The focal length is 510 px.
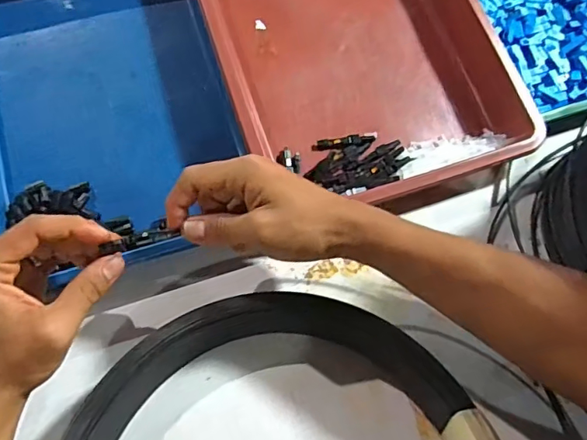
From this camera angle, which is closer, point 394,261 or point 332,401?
point 394,261

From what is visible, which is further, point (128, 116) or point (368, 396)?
point (128, 116)

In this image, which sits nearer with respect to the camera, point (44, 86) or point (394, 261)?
point (394, 261)

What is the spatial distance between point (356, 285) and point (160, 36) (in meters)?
0.308

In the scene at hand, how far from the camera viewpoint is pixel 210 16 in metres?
0.450

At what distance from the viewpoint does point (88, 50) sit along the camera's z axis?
48.4cm

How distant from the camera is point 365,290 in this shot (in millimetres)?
415

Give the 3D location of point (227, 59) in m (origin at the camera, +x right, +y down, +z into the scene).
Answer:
(-0.060, -0.145, 0.440)

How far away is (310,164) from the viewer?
1.569ft

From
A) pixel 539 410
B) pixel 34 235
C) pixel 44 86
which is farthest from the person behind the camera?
pixel 44 86

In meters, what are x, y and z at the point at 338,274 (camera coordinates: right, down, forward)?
(0.036, 0.043, 0.427)

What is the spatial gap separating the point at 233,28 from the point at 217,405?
0.355 meters

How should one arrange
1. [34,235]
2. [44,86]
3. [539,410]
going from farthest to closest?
[44,86] > [539,410] > [34,235]

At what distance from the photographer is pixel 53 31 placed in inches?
19.20

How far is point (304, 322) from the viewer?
1.227 feet

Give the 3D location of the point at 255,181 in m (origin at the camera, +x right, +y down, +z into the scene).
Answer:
(-0.025, -0.026, 0.331)

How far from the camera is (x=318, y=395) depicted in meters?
0.369

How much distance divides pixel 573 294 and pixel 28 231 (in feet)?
1.023

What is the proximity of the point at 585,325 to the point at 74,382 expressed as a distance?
1.089 feet

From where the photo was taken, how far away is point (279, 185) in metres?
0.332

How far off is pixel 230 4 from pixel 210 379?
36.6 centimetres

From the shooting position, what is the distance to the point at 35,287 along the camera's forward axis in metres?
0.353

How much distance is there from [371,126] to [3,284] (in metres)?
0.341
